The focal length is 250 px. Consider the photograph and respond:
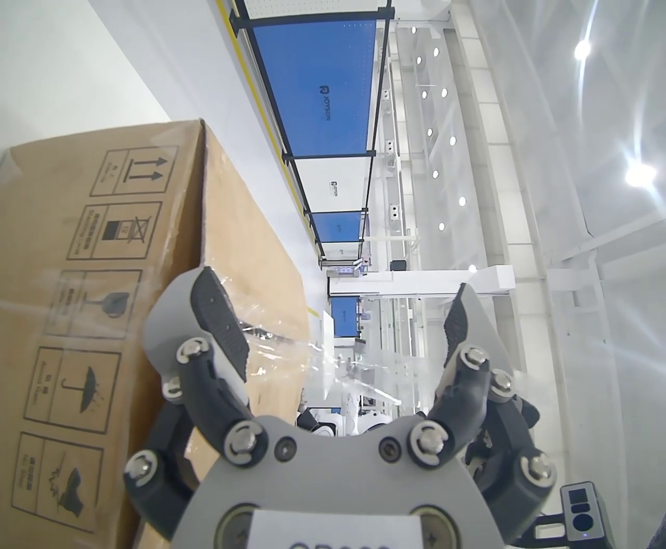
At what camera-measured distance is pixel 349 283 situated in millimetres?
7272

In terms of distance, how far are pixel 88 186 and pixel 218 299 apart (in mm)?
110

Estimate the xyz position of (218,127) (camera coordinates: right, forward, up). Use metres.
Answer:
(-0.769, 1.543, 0.943)

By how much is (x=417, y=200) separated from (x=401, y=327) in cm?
422.0

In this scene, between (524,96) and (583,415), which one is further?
(524,96)

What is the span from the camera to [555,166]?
5.250 meters

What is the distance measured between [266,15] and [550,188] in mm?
6610

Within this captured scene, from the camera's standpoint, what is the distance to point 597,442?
4020 mm

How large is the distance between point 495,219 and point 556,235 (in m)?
1.823

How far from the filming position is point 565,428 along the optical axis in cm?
477.9

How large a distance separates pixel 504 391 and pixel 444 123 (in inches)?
380.15

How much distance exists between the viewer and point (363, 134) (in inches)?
106.79

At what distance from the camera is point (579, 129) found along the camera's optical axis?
14.672 ft

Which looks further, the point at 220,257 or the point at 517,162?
the point at 517,162

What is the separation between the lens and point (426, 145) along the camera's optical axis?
811.4 centimetres

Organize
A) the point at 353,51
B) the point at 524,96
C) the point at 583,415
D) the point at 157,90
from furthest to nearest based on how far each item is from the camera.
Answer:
the point at 524,96, the point at 583,415, the point at 353,51, the point at 157,90

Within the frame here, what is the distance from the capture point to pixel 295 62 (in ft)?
6.422

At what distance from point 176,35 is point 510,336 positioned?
8.209 m

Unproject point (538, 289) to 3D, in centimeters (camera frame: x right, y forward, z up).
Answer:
(497.3, 603.5, -37.2)

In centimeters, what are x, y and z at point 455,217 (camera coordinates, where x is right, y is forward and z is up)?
(364.8, 777.2, 179.6)

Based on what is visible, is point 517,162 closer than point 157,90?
No

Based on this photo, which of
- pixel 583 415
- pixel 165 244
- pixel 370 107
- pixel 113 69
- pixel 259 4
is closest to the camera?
pixel 165 244

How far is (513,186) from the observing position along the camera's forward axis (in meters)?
6.466
